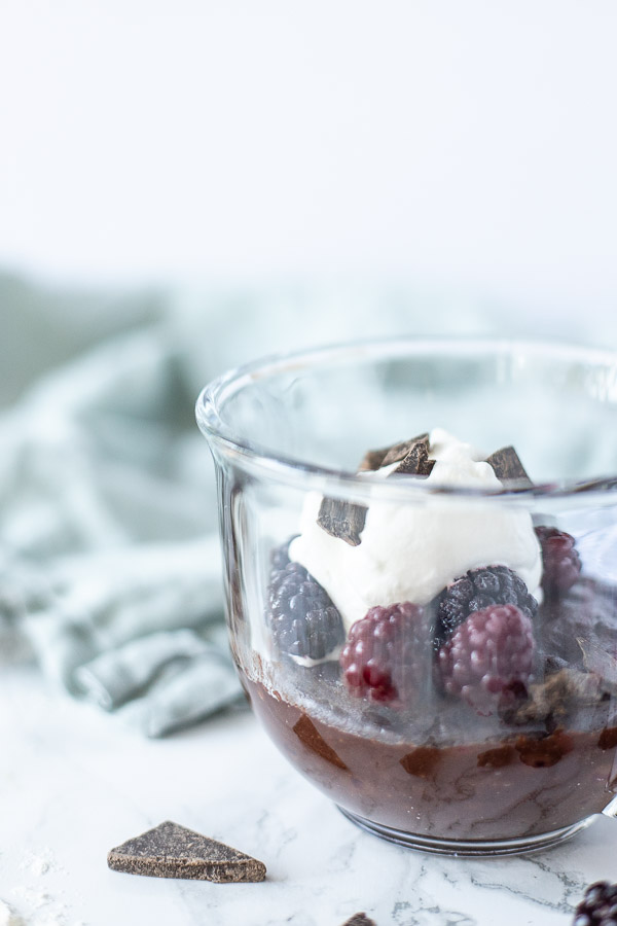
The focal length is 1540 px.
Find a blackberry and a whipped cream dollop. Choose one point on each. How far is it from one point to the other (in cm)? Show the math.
Blackberry: at (300, 610), depth ≈ 31.4 cm
Whipped cream dollop: at (421, 539), depth ≈ 30.5 cm
Difference in the image plane ≈ 2.8 cm
Depth difference = 31.4 - 30.5 = 0.9 cm
Total distance = √(difference in the image plane² + depth difference²) = √(2.8² + 0.9²) = 2.9 cm
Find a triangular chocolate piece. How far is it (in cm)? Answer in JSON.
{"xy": [183, 857], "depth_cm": 32.9}
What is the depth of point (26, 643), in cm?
43.3
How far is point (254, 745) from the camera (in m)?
0.386
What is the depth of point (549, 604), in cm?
30.5
